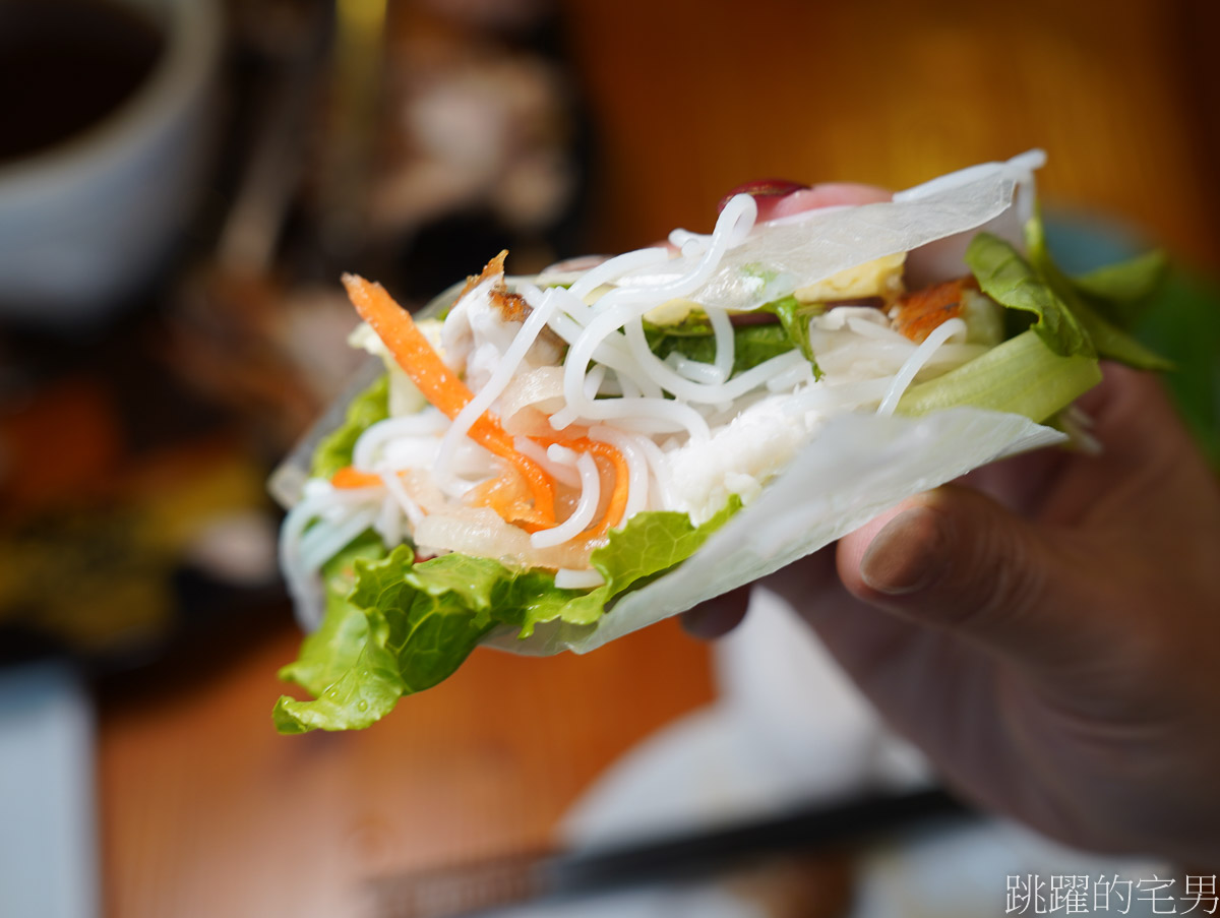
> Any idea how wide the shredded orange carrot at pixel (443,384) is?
6 millimeters
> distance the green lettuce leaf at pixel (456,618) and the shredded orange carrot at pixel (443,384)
39 millimeters
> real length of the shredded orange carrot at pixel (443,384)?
54 millimeters
